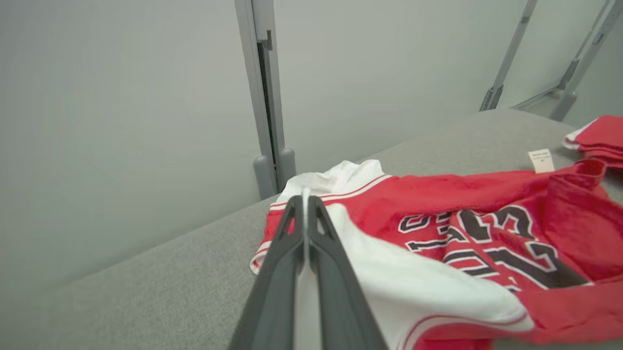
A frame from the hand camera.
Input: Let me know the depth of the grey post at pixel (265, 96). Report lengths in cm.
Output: 50.5
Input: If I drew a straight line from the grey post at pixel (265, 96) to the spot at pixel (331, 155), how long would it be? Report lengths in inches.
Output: 10.9
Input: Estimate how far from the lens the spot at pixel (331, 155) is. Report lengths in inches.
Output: 27.8
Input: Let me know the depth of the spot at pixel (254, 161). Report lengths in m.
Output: 0.567
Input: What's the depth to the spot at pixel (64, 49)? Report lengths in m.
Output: 0.301
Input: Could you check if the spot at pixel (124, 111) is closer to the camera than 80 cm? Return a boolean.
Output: True
